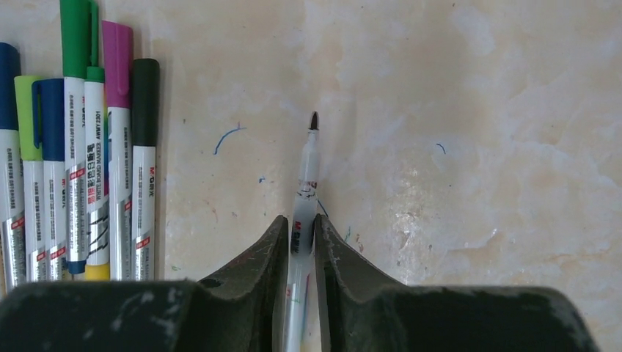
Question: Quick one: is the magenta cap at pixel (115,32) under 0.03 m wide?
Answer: yes

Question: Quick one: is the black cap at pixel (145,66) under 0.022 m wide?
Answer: yes

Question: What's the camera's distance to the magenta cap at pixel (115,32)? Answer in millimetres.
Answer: 151 mm

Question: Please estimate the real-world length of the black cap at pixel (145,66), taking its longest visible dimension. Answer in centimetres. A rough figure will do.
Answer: 4 cm

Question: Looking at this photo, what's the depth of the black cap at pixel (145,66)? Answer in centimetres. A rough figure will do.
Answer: 15 cm

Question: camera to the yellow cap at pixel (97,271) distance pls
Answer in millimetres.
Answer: 165 mm

